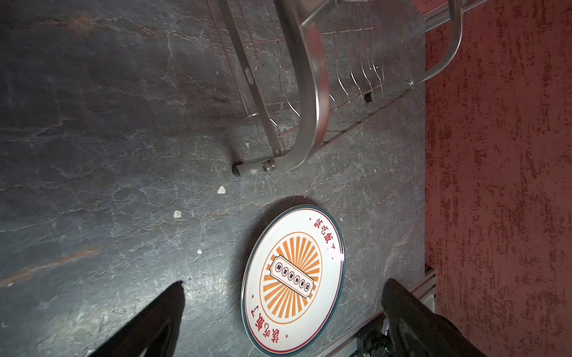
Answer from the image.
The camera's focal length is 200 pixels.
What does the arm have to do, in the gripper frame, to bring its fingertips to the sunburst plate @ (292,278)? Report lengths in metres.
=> It's 0.012 m right, 0.154 m down and 0.127 m forward.
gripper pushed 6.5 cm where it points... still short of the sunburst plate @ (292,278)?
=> yes
